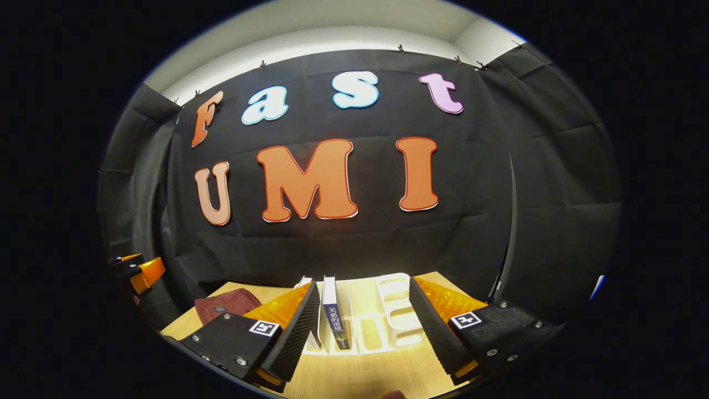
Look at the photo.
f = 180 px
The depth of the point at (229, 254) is 67.8 centimetres.
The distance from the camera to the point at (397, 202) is 69.3 centimetres.
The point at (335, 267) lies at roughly 71.1 centimetres from the camera.
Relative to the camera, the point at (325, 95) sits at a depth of 66.5 centimetres.
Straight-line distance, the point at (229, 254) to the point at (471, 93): 163.7 centimetres.
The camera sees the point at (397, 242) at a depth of 71.6 centimetres.
